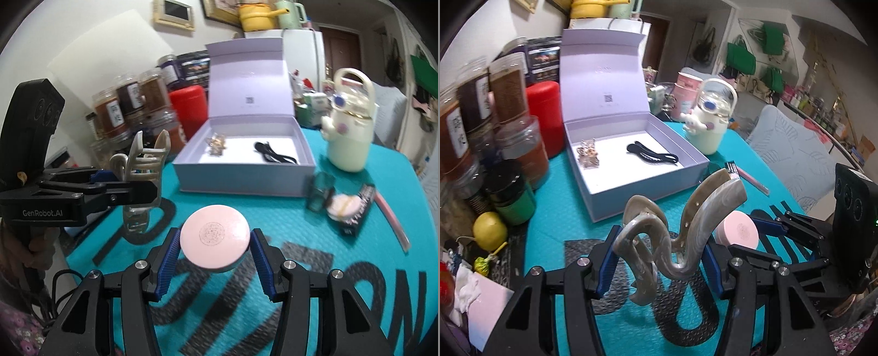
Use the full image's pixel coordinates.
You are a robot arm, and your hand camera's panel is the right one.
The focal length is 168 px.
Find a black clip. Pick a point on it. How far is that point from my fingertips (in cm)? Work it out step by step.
Where the fingertips would meet: pixel (657, 229), depth: about 13.1 cm
Black clip: pixel (652, 156), depth: about 34.5 cm
Forward = object depth - fingertip depth = 34.5 - 13.1 = 21.4 cm
Right of the fingertips: about -1.1 cm
Down from the fingertips: about -9.5 cm
Distance = sqrt(forward^2 + right^2 + down^2) = sqrt(21.4^2 + (-1.1)^2 + (-9.5)^2) = 23.4 cm
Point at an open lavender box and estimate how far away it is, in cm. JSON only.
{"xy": [648, 189], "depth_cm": 24.8}
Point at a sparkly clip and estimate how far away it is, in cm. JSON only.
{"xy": [588, 153], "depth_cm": 28.6}
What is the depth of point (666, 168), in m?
0.345
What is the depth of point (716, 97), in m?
0.333
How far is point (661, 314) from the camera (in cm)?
15.3
